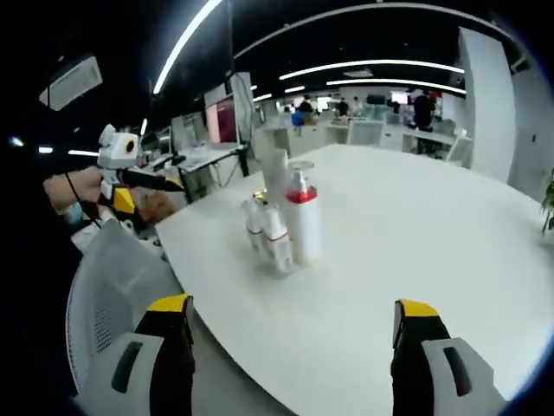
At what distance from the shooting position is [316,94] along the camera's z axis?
4211 mm

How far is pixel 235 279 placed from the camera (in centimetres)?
28.9

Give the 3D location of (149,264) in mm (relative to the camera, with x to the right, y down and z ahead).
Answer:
(-271, 98, 273)

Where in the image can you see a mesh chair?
[112, 290]

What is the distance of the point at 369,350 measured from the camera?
0.510 ft

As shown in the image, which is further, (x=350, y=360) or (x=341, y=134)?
(x=341, y=134)

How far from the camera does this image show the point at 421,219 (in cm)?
34.4

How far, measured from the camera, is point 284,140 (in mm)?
3519

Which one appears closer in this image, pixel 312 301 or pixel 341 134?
pixel 312 301

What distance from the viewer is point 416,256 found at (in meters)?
0.261

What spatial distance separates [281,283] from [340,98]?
208.34 inches

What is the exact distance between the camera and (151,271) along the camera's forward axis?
26.4 cm

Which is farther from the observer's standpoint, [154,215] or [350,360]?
[154,215]

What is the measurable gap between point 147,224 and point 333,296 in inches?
61.87

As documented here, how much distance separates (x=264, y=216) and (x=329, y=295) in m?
0.146

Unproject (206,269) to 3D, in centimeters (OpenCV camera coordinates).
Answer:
(-15.6, 10.5, 31.7)

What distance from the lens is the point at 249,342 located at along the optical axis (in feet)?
0.618

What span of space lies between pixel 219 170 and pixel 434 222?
3.630ft
